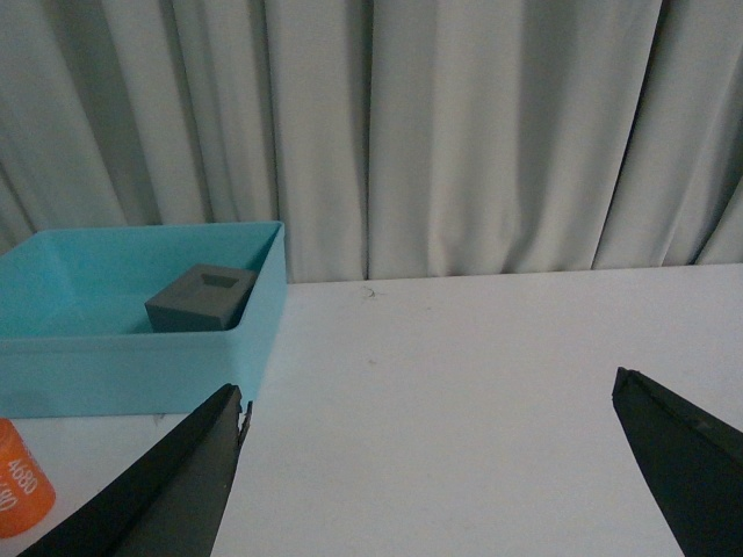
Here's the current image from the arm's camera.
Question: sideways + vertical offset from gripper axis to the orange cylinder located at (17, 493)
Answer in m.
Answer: 0.267 m to the left / 0.231 m down

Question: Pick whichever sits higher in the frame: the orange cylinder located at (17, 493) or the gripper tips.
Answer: The gripper tips

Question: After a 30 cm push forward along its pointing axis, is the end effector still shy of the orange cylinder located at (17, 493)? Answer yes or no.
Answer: No

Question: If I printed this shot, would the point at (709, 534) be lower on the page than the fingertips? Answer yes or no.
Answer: Yes

